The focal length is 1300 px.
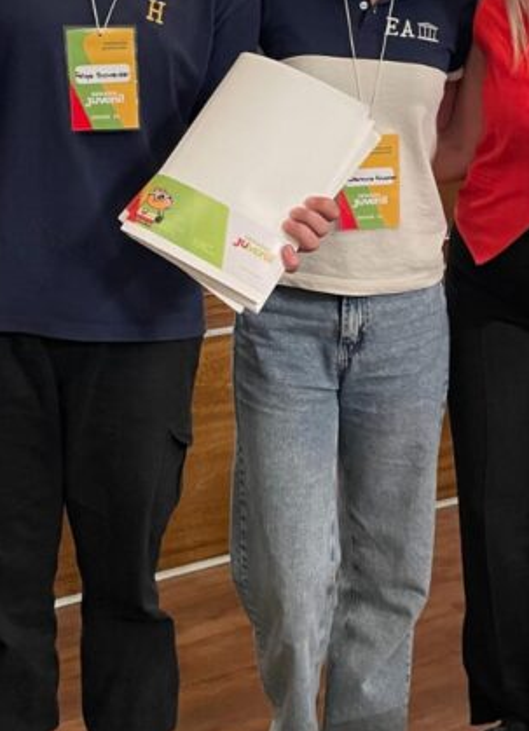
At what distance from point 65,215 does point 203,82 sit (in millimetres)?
255

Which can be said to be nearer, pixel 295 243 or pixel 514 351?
pixel 295 243

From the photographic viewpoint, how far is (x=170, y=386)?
1.70 metres

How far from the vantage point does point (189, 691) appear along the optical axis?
8.18 ft

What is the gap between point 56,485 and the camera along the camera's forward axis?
174cm

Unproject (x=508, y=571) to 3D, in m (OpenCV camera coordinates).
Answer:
(0.37, 0.31, 2.02)

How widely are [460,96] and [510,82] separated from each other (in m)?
0.11

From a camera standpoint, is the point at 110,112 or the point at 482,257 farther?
the point at 482,257

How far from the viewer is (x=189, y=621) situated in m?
2.77

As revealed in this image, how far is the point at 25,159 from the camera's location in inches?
62.6

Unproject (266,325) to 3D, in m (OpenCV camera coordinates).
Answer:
(0.00, -0.06, 1.77)

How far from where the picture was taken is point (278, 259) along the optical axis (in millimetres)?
1578

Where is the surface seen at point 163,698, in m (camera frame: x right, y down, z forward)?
(-0.14, 0.47, 1.88)

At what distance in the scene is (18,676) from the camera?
1.78m

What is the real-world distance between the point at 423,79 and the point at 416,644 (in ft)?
4.26

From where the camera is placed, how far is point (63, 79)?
1.57 meters

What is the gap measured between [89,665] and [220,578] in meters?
1.15

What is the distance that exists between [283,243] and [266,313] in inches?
7.7

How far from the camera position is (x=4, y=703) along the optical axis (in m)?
1.80

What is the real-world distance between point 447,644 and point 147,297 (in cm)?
127
